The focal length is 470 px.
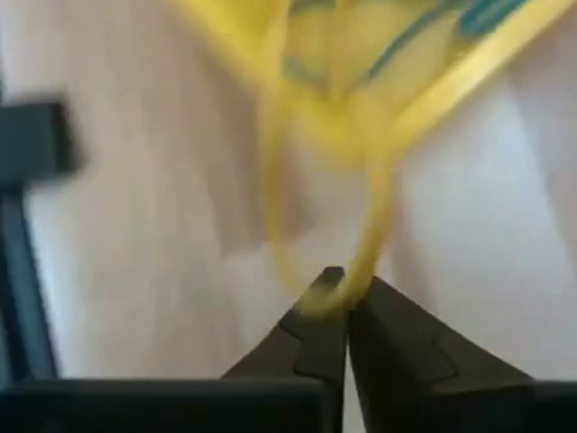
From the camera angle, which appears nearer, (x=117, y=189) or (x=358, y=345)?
(x=358, y=345)

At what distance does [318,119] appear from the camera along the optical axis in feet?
0.403

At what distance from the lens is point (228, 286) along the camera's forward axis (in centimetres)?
13.0

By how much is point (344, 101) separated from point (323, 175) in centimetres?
2.1

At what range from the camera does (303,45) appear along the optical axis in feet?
0.425

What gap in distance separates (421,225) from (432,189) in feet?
0.033

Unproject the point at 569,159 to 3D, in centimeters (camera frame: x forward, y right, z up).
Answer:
(11.9, 7.3, 1.5)

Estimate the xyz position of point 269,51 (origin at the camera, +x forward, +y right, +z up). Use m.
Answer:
(0.125, -0.005, 0.045)

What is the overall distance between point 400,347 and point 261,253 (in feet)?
0.217

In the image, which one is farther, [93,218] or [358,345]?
[93,218]

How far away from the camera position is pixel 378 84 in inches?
4.96

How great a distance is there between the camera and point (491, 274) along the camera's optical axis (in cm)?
12.0

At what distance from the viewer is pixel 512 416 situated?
0.039 meters

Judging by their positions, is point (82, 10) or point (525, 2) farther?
point (82, 10)

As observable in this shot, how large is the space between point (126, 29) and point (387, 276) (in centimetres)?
10.5

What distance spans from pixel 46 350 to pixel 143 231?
4.4 centimetres

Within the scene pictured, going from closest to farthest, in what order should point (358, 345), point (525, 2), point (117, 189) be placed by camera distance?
point (358, 345)
point (525, 2)
point (117, 189)

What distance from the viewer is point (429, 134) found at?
12.5 centimetres

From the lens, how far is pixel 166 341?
13.1 cm

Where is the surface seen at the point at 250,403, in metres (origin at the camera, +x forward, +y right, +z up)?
(0.036, -0.003, -0.014)

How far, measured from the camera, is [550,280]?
0.118 m

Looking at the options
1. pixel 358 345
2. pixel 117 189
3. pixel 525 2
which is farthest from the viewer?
pixel 117 189

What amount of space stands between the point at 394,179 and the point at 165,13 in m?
0.084
